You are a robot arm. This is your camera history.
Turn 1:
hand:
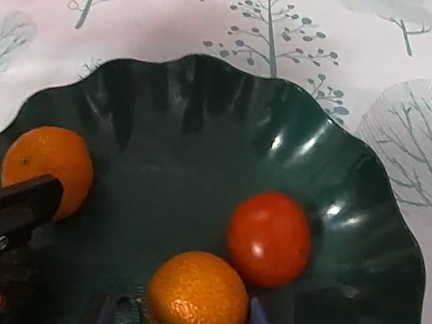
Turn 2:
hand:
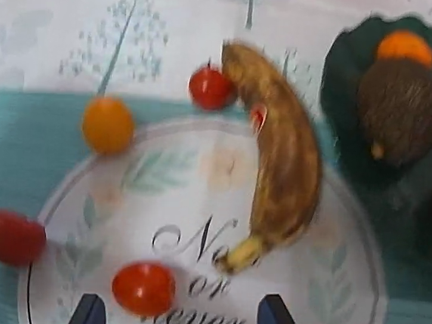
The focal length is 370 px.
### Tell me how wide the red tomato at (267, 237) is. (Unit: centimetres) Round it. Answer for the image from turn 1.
3

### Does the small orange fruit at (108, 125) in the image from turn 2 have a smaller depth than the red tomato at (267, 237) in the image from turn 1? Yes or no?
No.

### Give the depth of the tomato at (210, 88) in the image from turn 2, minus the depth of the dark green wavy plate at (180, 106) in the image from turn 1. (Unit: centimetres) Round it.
4

